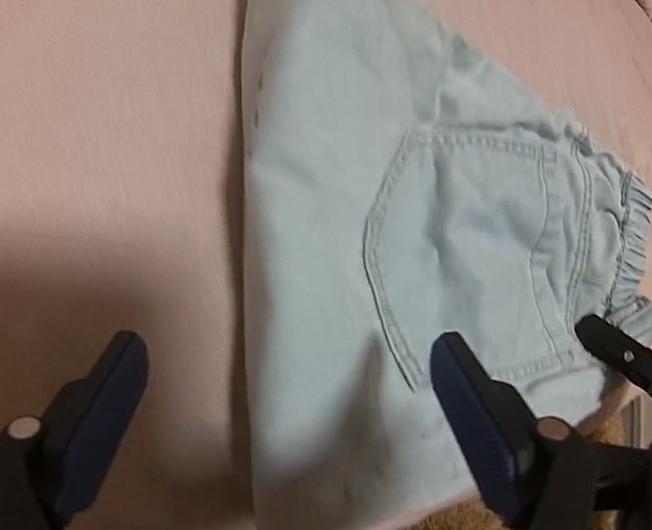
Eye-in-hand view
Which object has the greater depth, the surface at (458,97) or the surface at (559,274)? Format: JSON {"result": "surface at (559,274)"}
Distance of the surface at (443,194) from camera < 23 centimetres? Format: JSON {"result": true}
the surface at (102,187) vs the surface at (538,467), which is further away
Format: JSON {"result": "surface at (102,187)"}
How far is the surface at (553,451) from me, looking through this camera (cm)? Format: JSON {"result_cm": 6.8}
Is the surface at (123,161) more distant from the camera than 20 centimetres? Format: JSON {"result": false}
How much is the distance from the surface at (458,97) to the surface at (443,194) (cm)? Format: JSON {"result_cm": 4.3}
